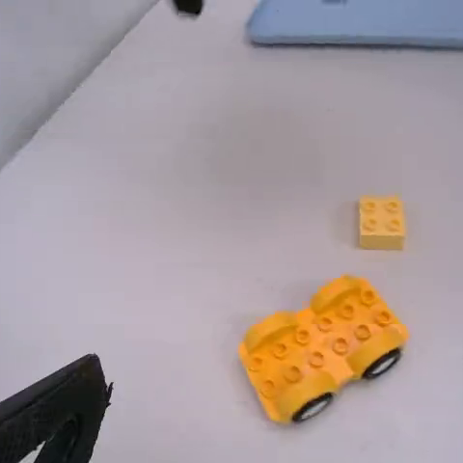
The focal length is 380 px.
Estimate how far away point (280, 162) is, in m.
0.351
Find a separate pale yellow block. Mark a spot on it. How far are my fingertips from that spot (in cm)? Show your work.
Where the fingertips would meet: at (289, 371), depth: about 9.5 cm
Separate pale yellow block: at (382, 217), depth: about 27.6 cm
Forward = object depth - fingertip depth = 27.6 - 9.5 = 18.1 cm
Right of the fingertips: about 6.9 cm
Down from the fingertips: about -4.7 cm
Distance = sqrt(forward^2 + right^2 + down^2) = sqrt(18.1^2 + 6.9^2 + (-4.7)^2) = 19.9 cm
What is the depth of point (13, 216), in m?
0.351
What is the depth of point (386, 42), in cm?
44.8
